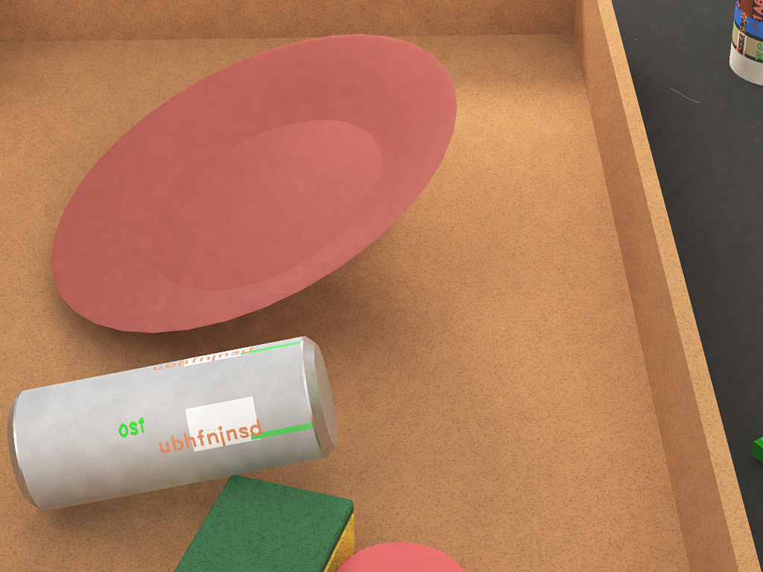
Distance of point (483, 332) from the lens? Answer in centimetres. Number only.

89.1

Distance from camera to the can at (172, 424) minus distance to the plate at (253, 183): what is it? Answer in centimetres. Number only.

-20.4

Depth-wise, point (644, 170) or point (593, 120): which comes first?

point (644, 170)

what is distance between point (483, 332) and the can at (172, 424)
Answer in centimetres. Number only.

20.8

